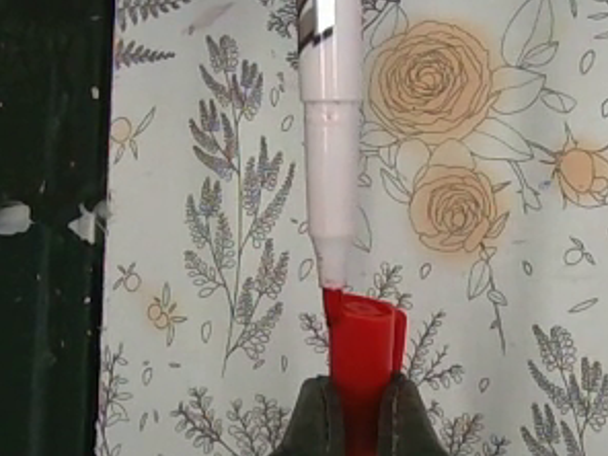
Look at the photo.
Operator: Tell me which of the spot at pixel <17, 204> and the spot at pixel <545, 208> sits nearer to the lens.
Robot: The spot at pixel <545, 208>.
Operator: Tell me which of the spot at pixel <208, 52> and the spot at pixel <555, 99> sits nearer to the lens.
Robot: The spot at pixel <555, 99>.
Operator: I need to know: is the spot at pixel <257, 19> over 24 inches from the camera?
Robot: Nope.
Operator: Looking at this photo, what's the depth of the spot at pixel <235, 99>?
Robot: 11 inches.
Operator: i need the depth for the spot at pixel <222, 292>
Robot: 10 inches.
